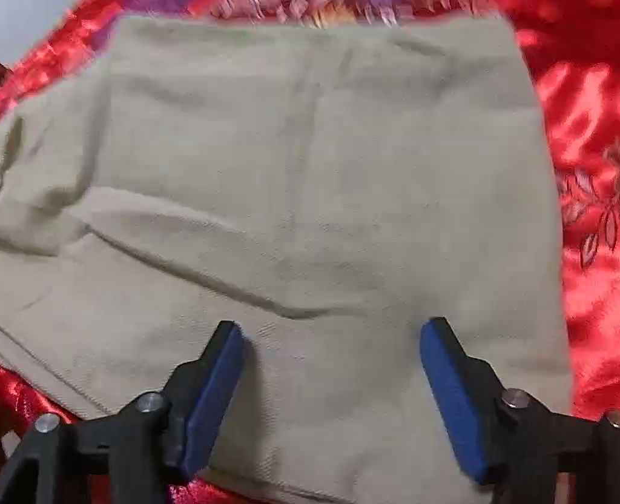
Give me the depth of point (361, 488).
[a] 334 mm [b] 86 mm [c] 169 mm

b

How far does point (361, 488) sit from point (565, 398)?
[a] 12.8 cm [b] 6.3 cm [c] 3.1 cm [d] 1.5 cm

b

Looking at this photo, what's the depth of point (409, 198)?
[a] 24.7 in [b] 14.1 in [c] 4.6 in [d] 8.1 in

c

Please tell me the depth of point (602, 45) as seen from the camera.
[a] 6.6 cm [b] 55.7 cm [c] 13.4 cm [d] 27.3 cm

c

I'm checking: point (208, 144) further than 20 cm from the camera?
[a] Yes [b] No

b

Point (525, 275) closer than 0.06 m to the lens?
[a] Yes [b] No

b

